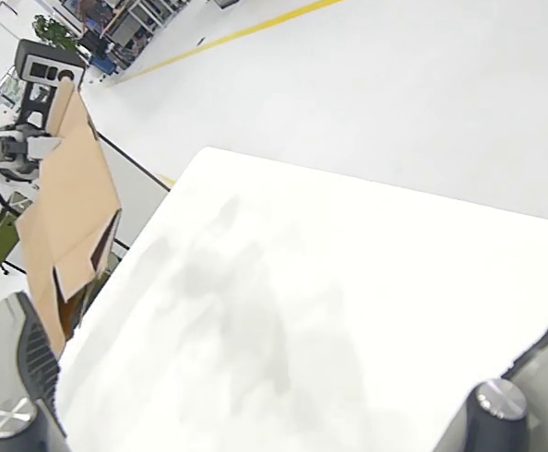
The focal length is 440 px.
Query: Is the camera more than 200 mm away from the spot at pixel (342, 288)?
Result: yes
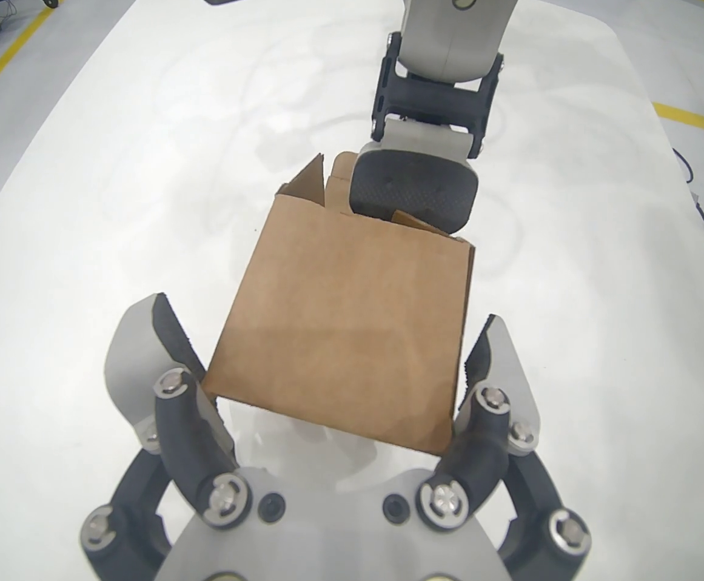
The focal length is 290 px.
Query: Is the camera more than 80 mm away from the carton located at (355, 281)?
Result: yes
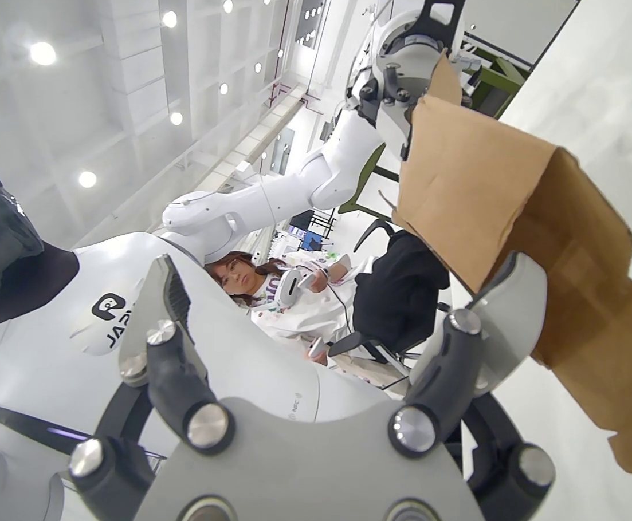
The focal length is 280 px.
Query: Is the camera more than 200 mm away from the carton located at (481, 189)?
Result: no
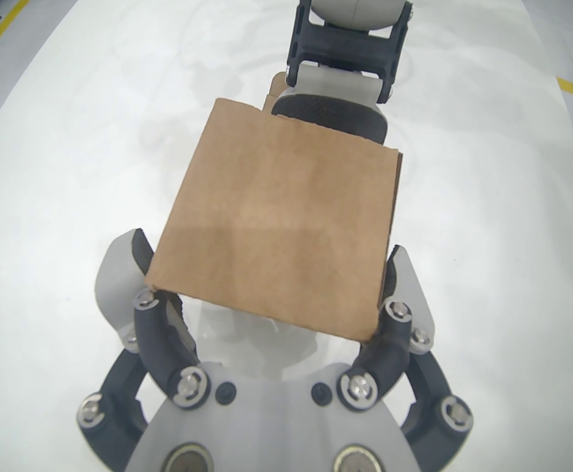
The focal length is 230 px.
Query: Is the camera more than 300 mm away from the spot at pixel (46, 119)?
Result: no
